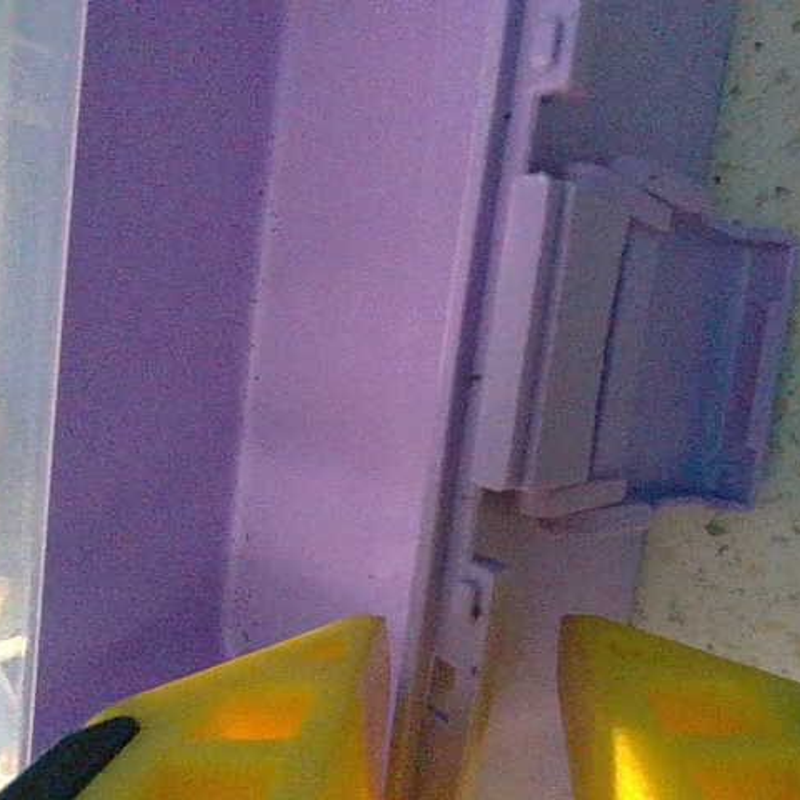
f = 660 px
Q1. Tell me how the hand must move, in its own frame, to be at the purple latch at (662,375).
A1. 0.030m right / 0.030m up / 0.028m forward.

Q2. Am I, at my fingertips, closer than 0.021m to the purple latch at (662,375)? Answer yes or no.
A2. No.

